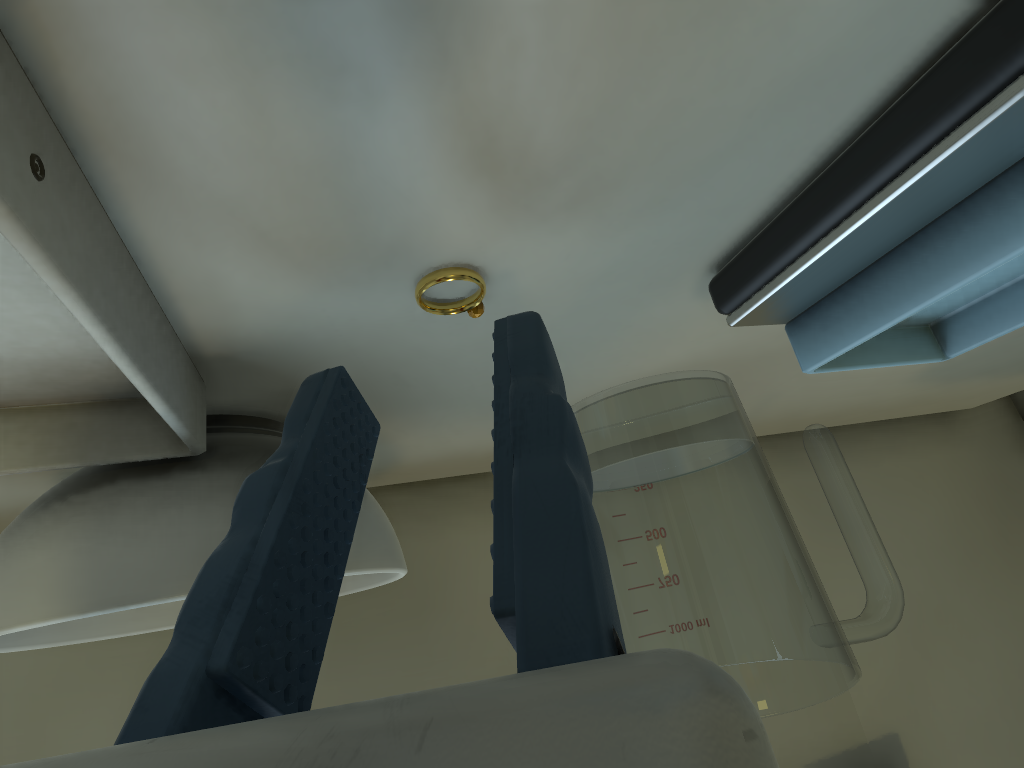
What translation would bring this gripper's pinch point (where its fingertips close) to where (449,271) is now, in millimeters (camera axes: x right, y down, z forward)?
(-15, -23, 12)

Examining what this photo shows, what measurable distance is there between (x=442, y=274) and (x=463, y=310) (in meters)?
0.019

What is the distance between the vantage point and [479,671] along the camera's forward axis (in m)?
0.361

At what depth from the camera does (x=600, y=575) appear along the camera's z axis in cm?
7.4

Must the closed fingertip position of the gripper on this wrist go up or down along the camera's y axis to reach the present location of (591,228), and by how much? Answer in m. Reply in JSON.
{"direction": "up", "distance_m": 0.034}

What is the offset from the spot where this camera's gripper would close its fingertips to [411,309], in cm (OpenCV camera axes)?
(-2.9, -1.6, 3.0)

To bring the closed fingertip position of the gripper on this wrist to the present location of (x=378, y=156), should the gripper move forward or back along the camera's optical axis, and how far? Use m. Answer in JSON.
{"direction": "back", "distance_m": 0.027}

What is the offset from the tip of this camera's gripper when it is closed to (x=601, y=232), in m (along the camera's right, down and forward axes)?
(0.026, -0.034, 0.012)

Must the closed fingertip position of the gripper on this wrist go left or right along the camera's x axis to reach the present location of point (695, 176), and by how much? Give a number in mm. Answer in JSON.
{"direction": "right", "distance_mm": 46}

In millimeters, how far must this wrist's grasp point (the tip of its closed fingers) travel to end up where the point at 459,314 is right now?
44

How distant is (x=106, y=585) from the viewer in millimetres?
148

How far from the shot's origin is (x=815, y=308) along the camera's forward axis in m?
0.168

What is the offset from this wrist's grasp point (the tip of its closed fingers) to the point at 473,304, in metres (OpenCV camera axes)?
(-0.010, -0.017, 0.027)

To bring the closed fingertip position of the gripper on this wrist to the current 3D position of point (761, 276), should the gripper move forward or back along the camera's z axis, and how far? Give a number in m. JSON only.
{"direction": "forward", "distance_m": 0.021}

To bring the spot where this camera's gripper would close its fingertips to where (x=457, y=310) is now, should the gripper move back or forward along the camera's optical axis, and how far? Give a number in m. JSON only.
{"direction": "forward", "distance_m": 0.029}

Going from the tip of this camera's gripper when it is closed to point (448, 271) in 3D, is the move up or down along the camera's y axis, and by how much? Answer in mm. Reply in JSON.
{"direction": "up", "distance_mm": 23}

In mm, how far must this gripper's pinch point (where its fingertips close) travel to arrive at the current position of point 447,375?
86

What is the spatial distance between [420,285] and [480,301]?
1.9 cm

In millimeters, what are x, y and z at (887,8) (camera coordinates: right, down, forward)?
(69, -69, 100)

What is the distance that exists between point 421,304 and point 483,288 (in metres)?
0.018
